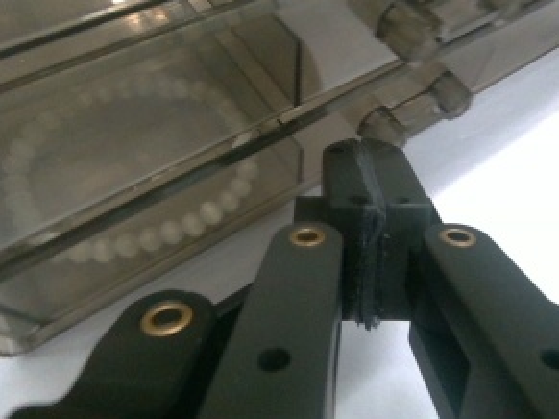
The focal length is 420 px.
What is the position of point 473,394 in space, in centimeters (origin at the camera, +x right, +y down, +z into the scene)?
(2.9, 2.7, 5.8)

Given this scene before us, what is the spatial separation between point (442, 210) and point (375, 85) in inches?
1.76

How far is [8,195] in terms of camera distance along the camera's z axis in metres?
0.069

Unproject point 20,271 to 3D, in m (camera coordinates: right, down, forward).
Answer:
(-0.049, 0.012, 0.085)

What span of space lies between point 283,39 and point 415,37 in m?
0.028

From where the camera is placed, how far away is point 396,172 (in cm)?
9.1

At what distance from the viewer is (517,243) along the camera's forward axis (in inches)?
4.58

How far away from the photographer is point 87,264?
0.318 ft

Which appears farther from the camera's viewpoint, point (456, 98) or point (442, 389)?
point (456, 98)

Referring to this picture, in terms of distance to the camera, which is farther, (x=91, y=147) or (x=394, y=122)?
(x=394, y=122)

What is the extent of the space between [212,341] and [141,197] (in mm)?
38

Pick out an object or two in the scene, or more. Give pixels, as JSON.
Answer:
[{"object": "small clear knob", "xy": [383, 125]}, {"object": "bead string", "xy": [150, 239]}]

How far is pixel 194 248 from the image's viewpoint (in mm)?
115

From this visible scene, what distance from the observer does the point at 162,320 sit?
0.068 m

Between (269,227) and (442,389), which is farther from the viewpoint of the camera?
(269,227)

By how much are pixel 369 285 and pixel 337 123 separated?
0.041 meters

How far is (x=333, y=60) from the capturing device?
85mm

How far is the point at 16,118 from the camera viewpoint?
0.060 m
